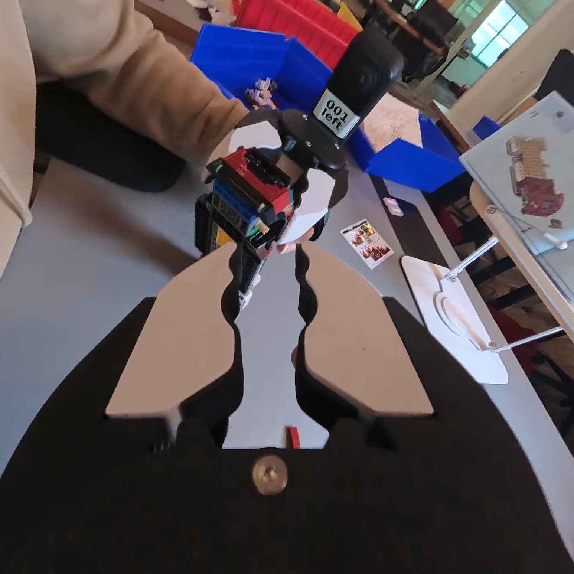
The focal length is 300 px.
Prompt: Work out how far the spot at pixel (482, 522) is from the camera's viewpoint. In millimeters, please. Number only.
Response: 49

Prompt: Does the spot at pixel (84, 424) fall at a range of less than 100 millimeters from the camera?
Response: yes

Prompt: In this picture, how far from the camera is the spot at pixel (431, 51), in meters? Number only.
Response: 2.862

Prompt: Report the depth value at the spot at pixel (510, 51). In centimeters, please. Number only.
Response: 393.9

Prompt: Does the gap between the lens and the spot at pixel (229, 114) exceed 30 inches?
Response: no

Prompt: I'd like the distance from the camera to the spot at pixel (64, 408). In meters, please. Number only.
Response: 0.062

